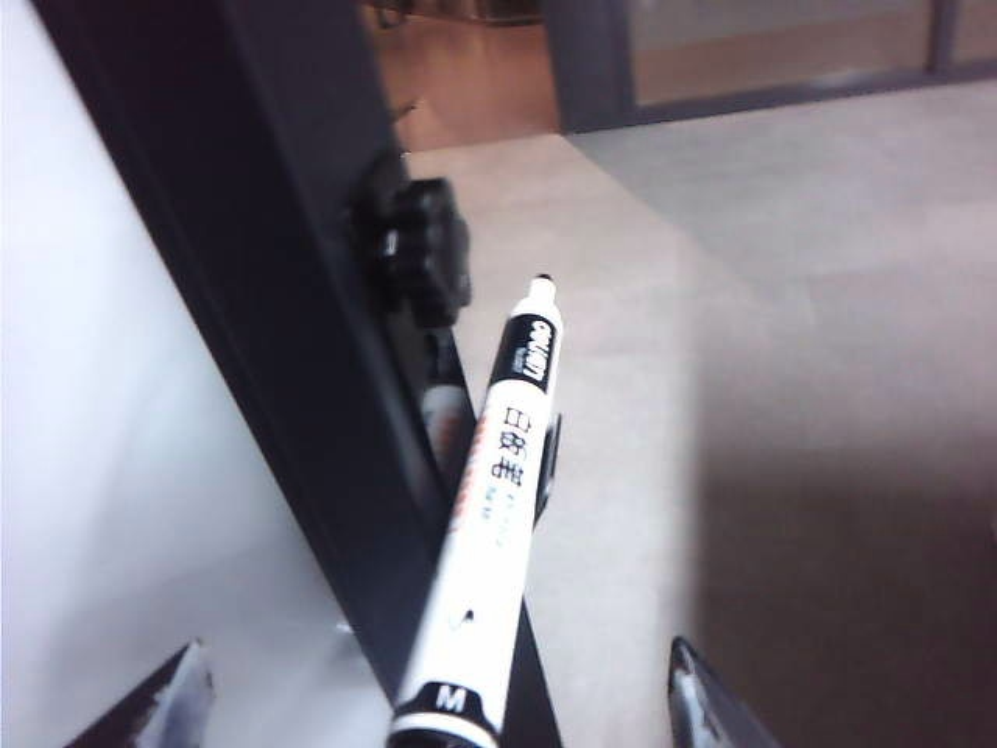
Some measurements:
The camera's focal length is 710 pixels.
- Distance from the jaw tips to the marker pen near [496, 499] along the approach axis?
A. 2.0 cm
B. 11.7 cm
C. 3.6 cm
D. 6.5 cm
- C. 3.6 cm
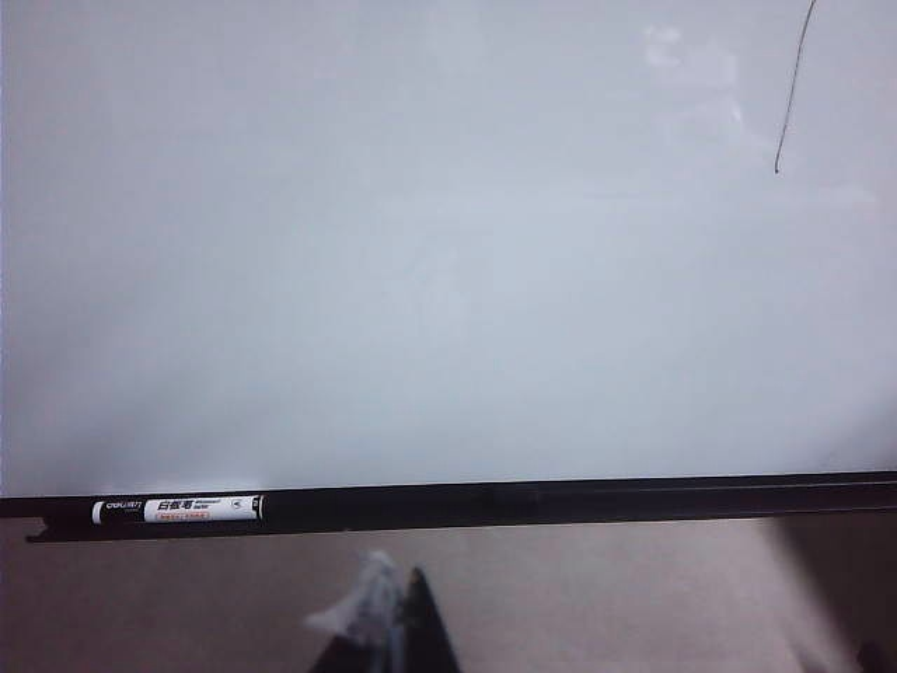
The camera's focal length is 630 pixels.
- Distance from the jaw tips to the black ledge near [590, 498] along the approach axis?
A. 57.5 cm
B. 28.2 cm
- B. 28.2 cm
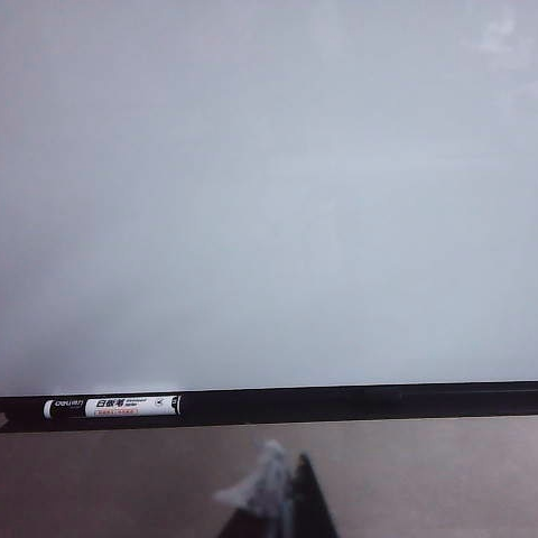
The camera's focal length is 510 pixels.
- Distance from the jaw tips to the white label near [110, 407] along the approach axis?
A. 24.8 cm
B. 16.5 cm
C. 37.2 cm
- A. 24.8 cm
